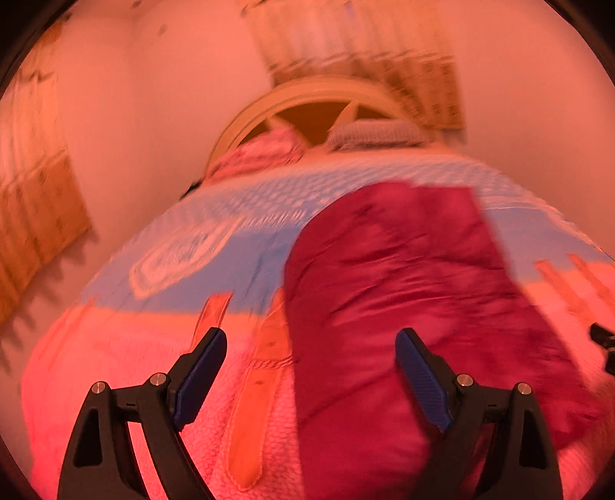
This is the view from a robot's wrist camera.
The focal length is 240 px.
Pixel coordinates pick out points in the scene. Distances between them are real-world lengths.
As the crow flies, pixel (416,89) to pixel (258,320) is 66 inches.
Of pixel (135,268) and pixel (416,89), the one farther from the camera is pixel (416,89).
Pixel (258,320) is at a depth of 12 inches.
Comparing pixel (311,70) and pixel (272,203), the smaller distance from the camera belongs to pixel (272,203).
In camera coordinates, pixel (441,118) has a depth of 47 inches.
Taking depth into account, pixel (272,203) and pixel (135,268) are 17 inches apart.
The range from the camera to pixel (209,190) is 42 inches.
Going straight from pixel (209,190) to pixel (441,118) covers 61 inches.
